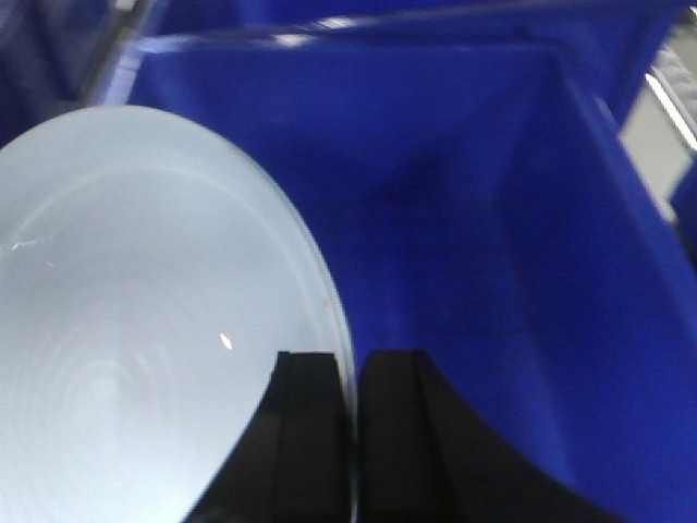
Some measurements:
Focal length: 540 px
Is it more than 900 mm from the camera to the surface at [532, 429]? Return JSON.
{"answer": false}
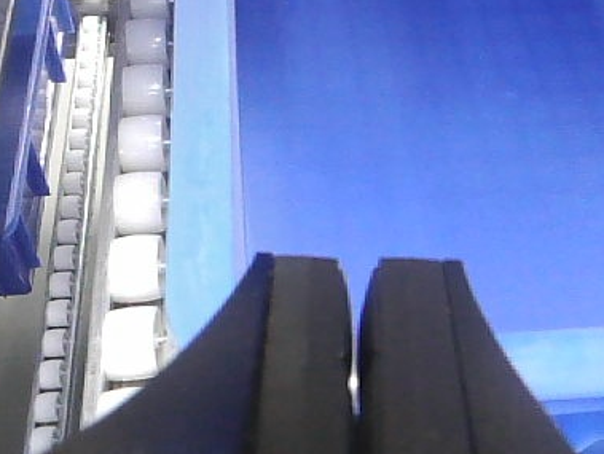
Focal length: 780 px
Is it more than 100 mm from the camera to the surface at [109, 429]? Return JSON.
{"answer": false}
